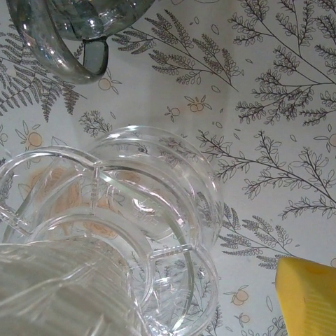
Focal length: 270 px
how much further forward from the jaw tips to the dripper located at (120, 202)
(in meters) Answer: 0.100 meters
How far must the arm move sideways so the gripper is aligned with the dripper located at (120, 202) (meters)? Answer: 0.047 meters to the left
